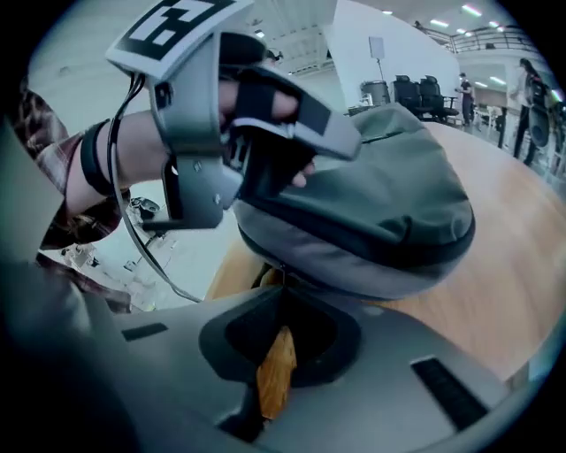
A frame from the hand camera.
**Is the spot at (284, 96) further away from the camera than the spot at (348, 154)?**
No

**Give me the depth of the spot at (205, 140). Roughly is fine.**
9 cm

